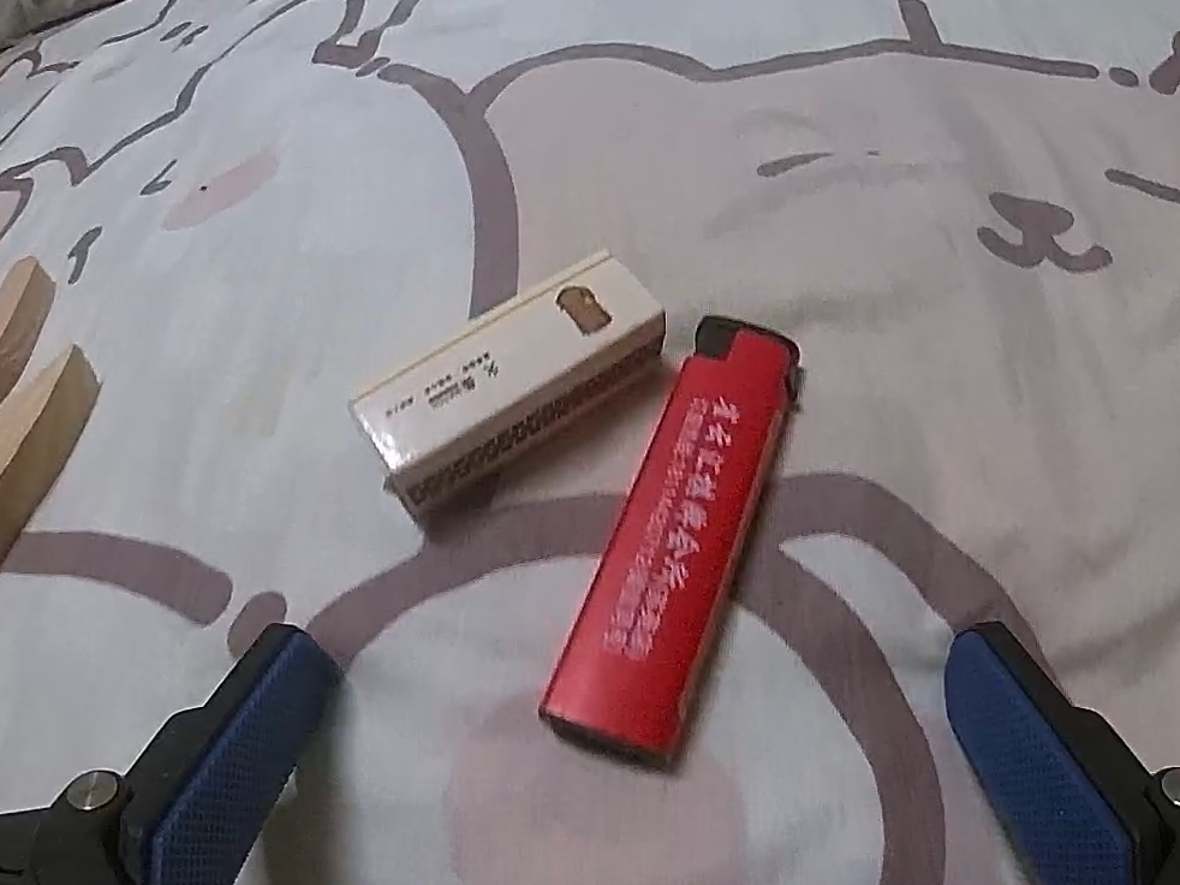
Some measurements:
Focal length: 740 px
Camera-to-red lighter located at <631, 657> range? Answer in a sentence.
Seen from the camera, the red lighter located at <631, 657> lies at a depth of 9.7 cm.
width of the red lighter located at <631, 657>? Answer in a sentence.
The physical width of the red lighter located at <631, 657> comes out to 1.8 cm.
